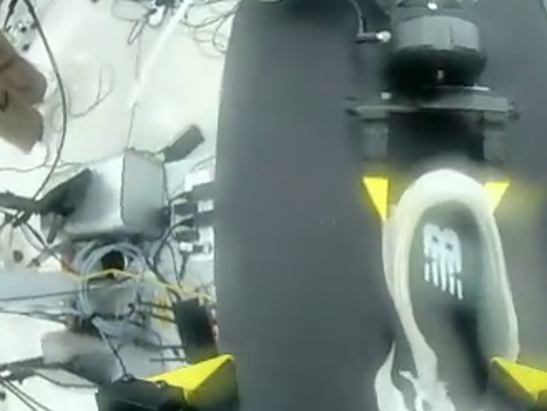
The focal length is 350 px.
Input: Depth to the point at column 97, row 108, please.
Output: 1507 millimeters
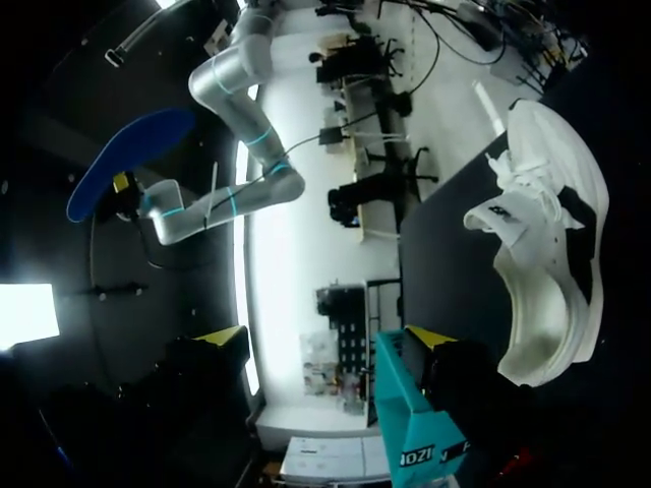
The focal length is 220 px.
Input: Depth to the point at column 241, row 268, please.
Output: 3031 millimeters
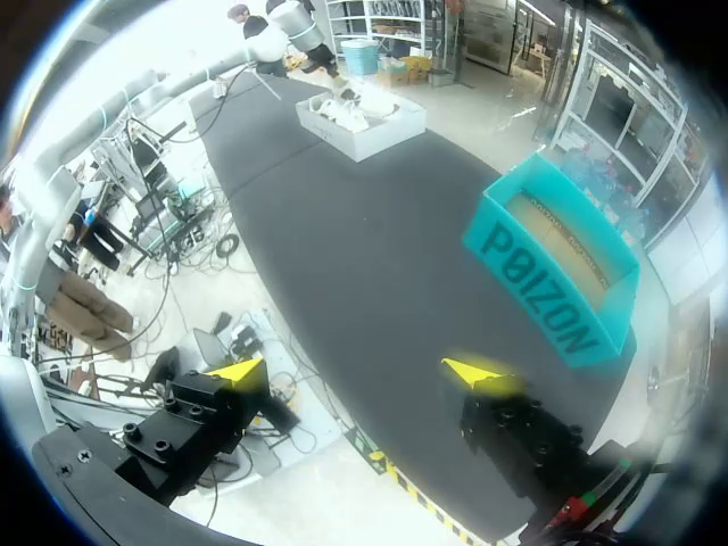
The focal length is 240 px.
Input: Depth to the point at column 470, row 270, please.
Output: 470 millimeters
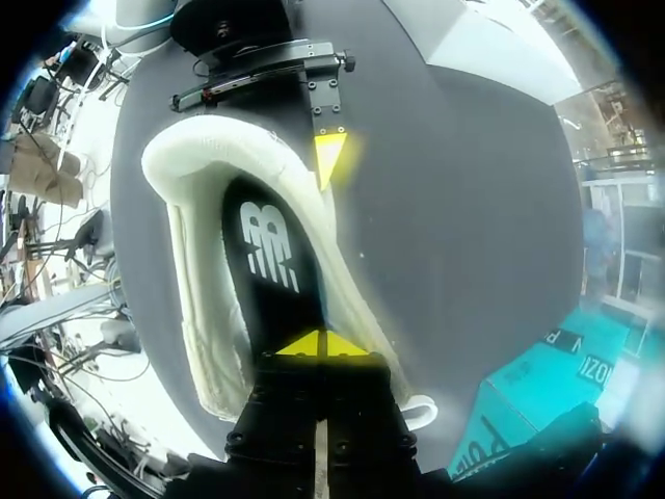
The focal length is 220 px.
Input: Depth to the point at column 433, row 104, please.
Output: 157 millimeters
